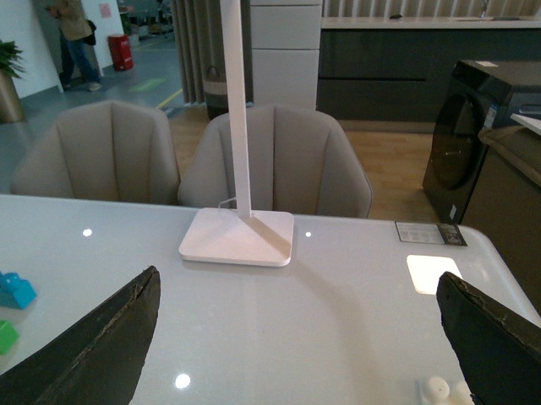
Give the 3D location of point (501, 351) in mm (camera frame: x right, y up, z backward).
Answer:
(52, -33, -75)

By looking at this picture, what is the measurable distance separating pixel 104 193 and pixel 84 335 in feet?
3.53

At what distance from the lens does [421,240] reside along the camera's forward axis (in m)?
0.72

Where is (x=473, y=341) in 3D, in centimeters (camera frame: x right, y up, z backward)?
(5.1, -3.4, -8.4)

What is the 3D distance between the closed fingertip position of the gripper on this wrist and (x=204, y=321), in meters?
0.49

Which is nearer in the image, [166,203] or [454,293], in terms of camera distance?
[454,293]

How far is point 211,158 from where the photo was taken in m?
0.93

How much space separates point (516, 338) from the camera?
2.81 inches

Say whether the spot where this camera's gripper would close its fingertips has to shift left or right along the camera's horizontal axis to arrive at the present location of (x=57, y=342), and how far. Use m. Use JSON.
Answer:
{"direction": "left", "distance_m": 0.052}

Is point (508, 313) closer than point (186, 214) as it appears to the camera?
Yes

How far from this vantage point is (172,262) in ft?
2.19

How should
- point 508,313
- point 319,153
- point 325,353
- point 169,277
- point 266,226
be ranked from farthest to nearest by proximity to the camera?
point 319,153, point 266,226, point 169,277, point 325,353, point 508,313

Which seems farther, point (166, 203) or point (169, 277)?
point (166, 203)

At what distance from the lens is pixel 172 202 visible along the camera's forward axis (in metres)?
0.99

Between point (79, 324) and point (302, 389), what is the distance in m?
0.45

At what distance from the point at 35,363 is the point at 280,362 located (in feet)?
1.56

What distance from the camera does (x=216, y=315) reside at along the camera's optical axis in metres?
0.56

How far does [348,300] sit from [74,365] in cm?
56.4

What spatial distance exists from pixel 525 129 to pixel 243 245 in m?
1.41

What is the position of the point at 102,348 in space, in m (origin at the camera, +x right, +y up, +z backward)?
(-0.036, -0.030, -0.071)

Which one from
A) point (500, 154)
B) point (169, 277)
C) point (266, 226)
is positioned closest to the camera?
point (169, 277)

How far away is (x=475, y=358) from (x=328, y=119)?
911 millimetres

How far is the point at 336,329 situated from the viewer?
53.7cm

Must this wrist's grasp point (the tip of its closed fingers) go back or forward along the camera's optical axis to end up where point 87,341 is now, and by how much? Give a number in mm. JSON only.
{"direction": "back", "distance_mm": 31}

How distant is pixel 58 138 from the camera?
96.7 cm

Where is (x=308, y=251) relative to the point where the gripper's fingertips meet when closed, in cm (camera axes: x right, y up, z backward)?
(7.1, -7.0, -59.5)

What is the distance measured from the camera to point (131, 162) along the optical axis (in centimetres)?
100.3
